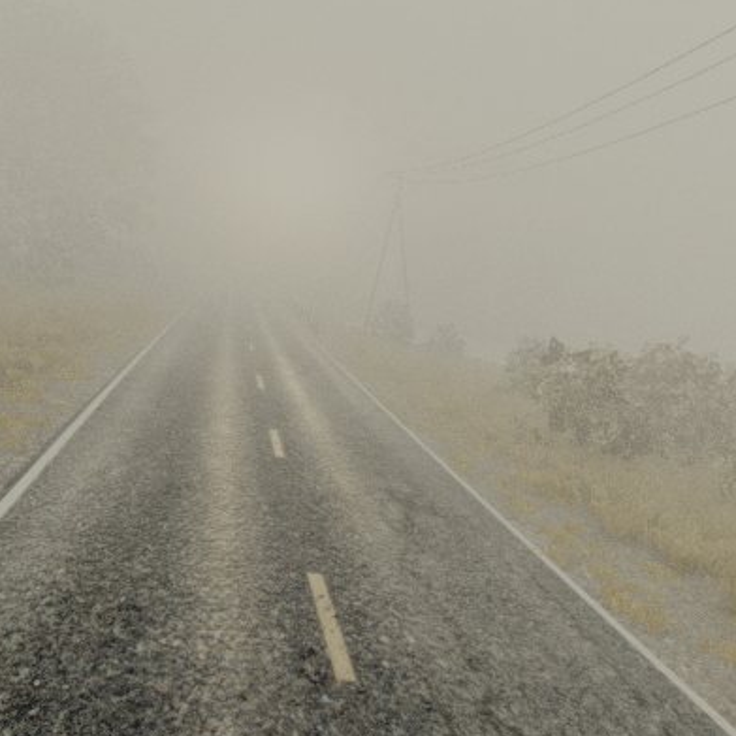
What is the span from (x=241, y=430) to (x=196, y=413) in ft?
4.33

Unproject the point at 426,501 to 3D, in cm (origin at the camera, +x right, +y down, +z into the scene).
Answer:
(94, 215, 1039)

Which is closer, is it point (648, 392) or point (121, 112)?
point (648, 392)

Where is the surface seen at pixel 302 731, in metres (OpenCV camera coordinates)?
(-0.50, 2.61, 4.76)

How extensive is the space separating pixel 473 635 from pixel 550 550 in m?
3.34

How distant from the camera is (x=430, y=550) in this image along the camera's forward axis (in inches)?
332

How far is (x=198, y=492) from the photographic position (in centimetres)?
872

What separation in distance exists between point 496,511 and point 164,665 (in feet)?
22.7

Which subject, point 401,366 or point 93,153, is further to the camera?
point 93,153

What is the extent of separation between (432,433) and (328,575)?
932 centimetres

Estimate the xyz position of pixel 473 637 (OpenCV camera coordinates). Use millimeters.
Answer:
(1047, 2668, 6536)

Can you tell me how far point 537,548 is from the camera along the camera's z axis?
9573 millimetres

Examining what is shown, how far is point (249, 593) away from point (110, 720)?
2.01m

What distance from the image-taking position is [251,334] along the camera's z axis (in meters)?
28.9

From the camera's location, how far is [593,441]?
16454mm

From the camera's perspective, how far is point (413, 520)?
9.37 m

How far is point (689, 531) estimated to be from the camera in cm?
1175

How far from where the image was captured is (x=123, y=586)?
6.13m

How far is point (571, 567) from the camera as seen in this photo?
9.34 m

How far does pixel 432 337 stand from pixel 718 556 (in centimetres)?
2751

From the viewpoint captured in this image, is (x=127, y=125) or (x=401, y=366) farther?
(x=127, y=125)

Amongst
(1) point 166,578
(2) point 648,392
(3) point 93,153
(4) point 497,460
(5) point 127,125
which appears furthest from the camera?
(5) point 127,125

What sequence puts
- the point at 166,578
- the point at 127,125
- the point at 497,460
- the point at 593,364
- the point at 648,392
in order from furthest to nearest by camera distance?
the point at 127,125, the point at 648,392, the point at 593,364, the point at 497,460, the point at 166,578
